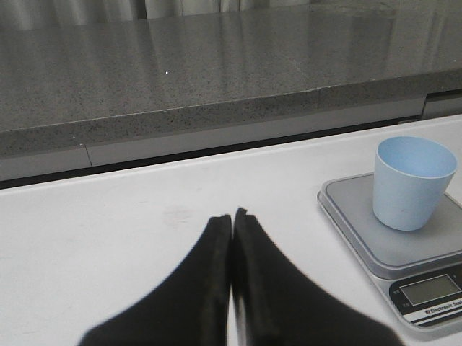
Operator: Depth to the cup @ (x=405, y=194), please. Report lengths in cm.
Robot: Around 35.2cm.
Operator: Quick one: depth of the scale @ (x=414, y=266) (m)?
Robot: Around 0.349m.
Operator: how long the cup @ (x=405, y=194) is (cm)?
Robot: Around 9.9cm.
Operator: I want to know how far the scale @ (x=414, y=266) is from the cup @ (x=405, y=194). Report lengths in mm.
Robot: Around 71mm.
